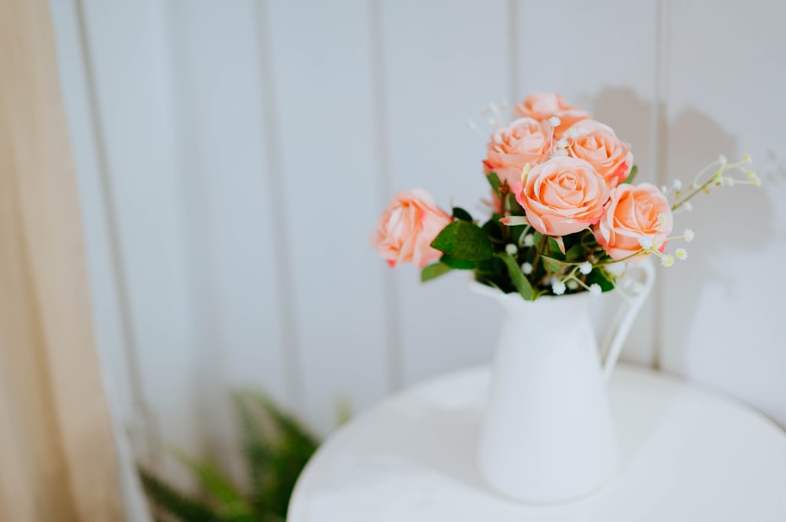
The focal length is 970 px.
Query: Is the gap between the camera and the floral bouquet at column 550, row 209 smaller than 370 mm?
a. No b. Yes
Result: a
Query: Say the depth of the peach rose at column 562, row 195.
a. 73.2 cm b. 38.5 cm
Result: a
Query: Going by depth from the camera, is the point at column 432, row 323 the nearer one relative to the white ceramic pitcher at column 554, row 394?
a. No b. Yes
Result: a
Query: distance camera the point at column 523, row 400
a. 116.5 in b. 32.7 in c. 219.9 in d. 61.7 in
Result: b
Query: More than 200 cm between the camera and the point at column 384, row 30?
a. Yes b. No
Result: b
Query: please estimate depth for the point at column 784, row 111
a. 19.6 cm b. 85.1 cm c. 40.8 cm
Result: b
